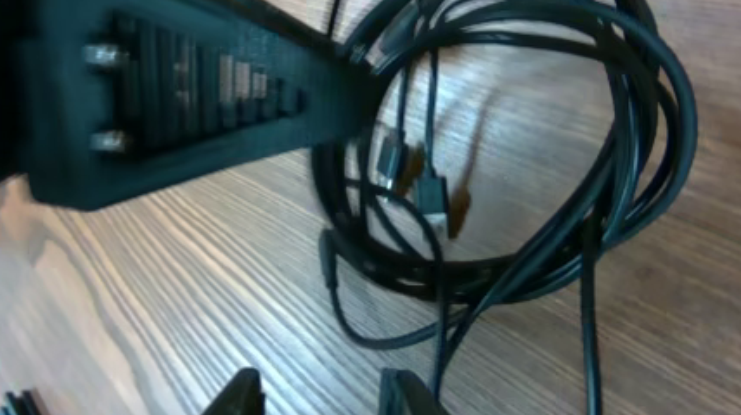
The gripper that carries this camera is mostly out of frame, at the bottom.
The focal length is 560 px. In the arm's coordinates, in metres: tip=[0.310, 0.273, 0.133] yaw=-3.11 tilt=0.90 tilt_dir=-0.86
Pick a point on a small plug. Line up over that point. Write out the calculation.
Small plug: at (431, 194)
Where the gripper would land: (576, 356)
Error right in the picture ≈ -0.052 m
Error up in the picture ≈ 0.066 m
Picture right, in the arm's axes = (cos(yaw), sin(yaw)) = (cos(-3.11), sin(-3.11)) = (-1.000, -0.032)
Picture up, in the arm's axes = (-sin(yaw), cos(yaw)) = (0.032, -1.000)
Move = error right × picture right + error up × picture up = -0.052 × (-1.000, -0.032) + 0.066 × (0.032, -1.000) = (0.054, -0.064) m
Target = tip + move = (0.310, 0.273) + (0.054, -0.064) = (0.364, 0.209) m
Distance to move = √(0.054² + (-0.064)²) = 0.084 m
Lined up before moving (within 0.02 m)? 0.084 ≥ 0.02, so no
